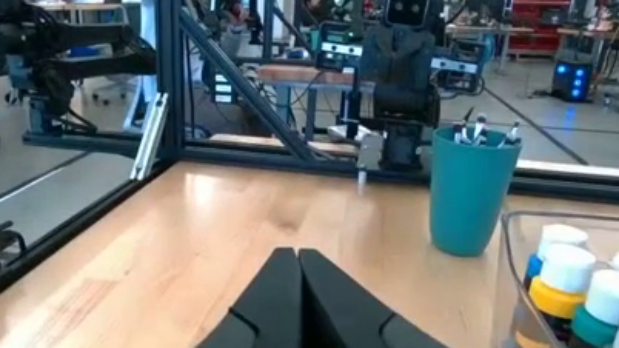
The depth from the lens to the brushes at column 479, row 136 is 538mm.
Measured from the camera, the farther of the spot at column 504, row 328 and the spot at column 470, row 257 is the spot at column 470, row 257.
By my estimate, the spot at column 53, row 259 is 473mm from the camera.
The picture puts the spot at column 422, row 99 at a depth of 711mm.
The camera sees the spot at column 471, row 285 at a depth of 491mm.
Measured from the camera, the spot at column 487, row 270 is 520mm away.
